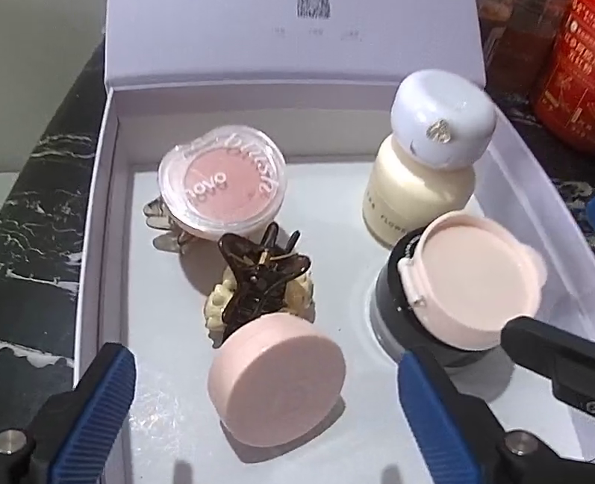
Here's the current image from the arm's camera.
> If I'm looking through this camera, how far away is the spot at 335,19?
Approx. 234mm
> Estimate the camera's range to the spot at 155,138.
Approx. 245mm
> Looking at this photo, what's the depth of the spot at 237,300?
Approx. 177mm
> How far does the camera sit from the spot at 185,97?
Approx. 229mm
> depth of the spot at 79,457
Approx. 75mm
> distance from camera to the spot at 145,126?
Approx. 237mm
